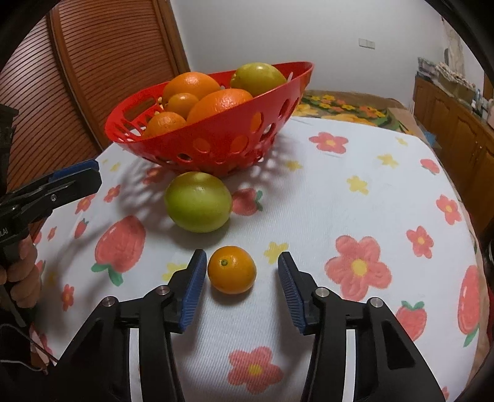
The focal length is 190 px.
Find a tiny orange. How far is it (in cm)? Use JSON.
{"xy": [232, 271], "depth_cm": 10.3}
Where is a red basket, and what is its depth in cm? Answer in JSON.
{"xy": [220, 144], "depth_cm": 13.3}
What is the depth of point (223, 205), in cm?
14.1
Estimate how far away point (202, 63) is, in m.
1.655
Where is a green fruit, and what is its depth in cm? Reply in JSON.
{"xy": [198, 200], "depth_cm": 13.2}
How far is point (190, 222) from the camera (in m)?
0.136
